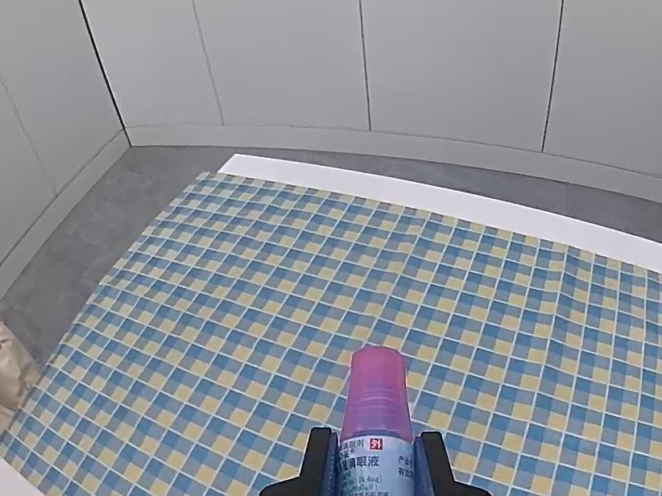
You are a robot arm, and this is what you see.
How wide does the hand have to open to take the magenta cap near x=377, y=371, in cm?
1.5cm
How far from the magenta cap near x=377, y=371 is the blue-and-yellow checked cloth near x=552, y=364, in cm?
28.9cm
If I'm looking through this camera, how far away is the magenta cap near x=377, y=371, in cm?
13.4cm
